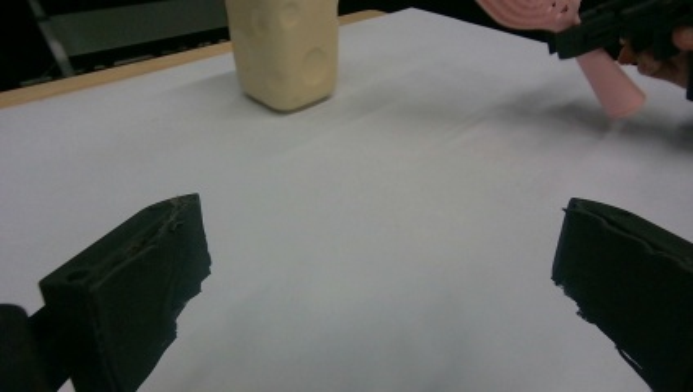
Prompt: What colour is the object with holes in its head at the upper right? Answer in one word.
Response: Pink

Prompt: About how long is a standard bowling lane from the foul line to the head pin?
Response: It is 60 feet long, or about 18.3 metres.

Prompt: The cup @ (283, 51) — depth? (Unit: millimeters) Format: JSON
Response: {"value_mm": 300}

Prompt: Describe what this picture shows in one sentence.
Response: Two dark, rough-edged gripper jaws are open over a pale tabletop, with a dimpled container standing near the back and an object with holes in its head at the upper right.

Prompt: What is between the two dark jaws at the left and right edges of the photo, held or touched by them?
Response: Nothing, they are empty.

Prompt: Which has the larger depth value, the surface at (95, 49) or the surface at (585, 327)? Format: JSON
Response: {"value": "surface at (95, 49)"}

